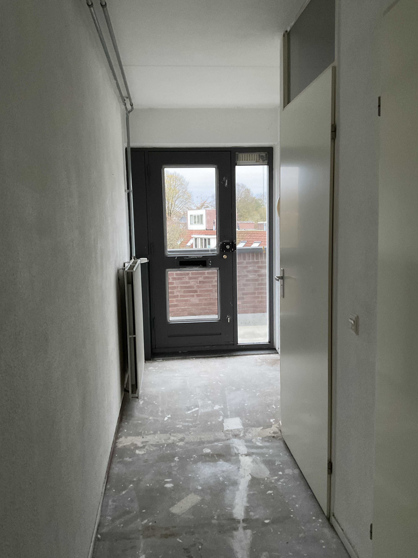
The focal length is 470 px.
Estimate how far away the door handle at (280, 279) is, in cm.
280.7
